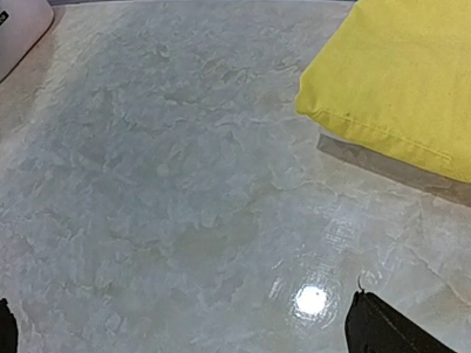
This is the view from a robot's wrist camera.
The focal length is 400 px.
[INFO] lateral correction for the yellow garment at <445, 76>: right
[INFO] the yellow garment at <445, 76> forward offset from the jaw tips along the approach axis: 0.18 m
